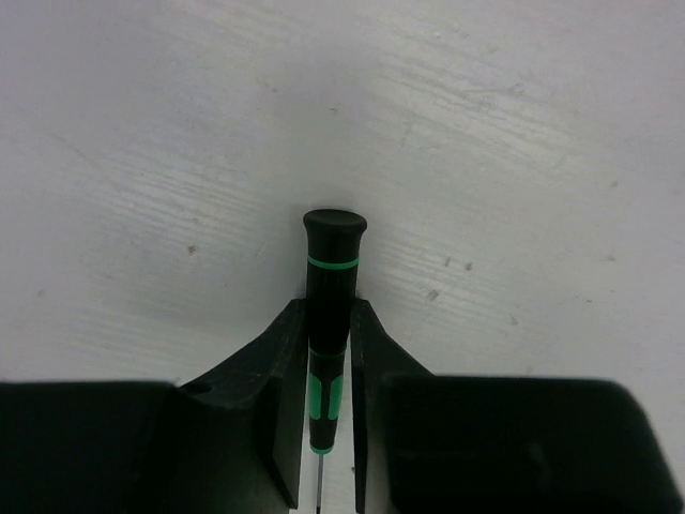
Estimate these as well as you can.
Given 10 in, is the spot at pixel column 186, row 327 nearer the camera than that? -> Yes.
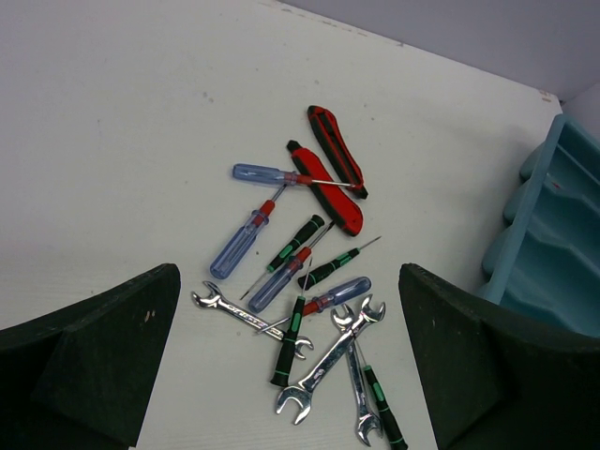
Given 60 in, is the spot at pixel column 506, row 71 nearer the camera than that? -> Yes.
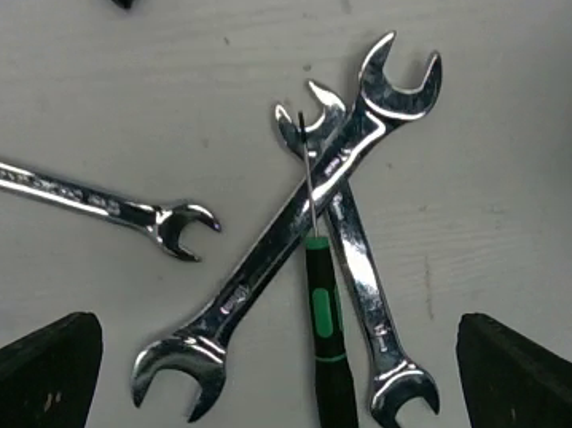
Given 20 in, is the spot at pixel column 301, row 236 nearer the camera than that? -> Yes.
